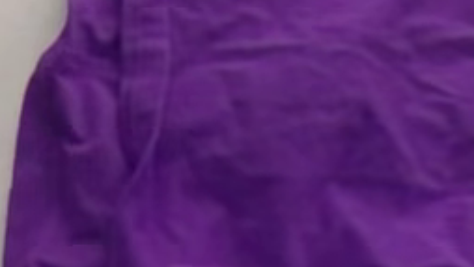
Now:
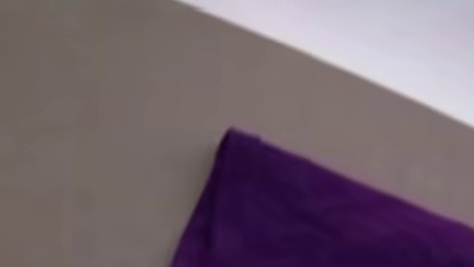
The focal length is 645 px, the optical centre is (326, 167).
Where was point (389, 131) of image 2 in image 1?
out of view
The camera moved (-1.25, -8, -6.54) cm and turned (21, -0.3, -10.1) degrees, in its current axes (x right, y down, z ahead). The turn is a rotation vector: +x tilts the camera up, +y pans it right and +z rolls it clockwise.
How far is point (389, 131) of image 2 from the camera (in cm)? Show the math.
Match in image 1: out of view, so can't triangulate
Depth by eye ≈ 50.5 cm
